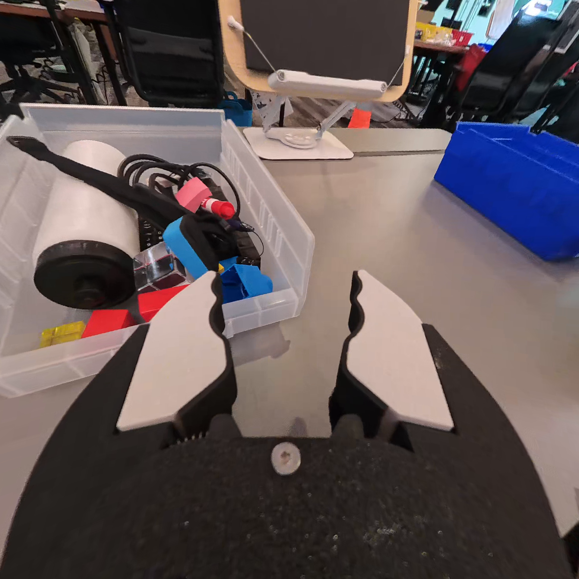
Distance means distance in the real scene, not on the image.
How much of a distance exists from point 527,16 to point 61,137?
3.18 metres

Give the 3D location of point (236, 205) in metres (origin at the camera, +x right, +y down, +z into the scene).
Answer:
(-0.071, -0.112, 0.326)

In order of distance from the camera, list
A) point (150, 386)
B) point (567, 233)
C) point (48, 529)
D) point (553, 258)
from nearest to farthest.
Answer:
point (48, 529) < point (150, 386) < point (567, 233) < point (553, 258)

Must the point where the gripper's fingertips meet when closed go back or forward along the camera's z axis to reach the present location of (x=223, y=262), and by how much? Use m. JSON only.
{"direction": "forward", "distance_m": 0.110}

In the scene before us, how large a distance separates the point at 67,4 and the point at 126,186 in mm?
2356

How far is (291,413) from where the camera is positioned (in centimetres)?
19.3

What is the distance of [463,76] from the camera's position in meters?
2.28

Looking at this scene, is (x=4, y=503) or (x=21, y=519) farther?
(x=4, y=503)

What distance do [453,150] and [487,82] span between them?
2.82 m

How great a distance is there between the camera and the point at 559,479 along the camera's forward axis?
0.609 ft

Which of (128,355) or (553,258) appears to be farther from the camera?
(553,258)

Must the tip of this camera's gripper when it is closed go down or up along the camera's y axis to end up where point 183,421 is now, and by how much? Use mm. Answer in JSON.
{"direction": "down", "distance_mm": 43}

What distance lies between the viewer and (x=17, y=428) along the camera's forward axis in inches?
6.48

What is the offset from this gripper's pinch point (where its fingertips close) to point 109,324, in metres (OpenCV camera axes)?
(-0.140, 0.037, 0.047)

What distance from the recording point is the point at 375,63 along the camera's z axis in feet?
1.36

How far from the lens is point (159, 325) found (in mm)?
87

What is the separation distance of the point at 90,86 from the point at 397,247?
258.1 cm

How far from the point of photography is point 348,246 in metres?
0.34

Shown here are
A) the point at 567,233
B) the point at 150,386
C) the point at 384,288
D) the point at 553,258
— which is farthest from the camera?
the point at 553,258

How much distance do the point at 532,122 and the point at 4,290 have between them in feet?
19.89

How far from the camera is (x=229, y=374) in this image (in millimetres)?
71

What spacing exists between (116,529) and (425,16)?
553.8cm

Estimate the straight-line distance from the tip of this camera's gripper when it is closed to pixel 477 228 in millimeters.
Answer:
434

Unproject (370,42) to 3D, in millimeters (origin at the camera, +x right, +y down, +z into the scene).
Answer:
(134, -408, 402)

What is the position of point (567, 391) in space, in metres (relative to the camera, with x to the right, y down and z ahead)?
(0.268, 0.099, 0.235)

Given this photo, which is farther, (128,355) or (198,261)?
(198,261)

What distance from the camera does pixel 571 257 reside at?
39.2 cm
